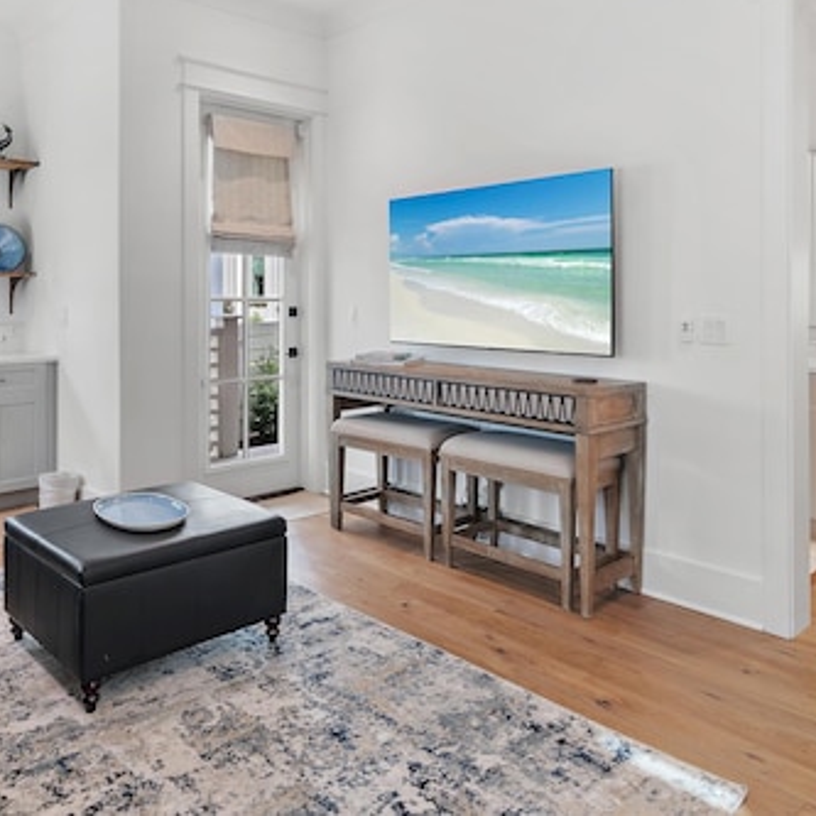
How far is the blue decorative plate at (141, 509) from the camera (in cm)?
275.4
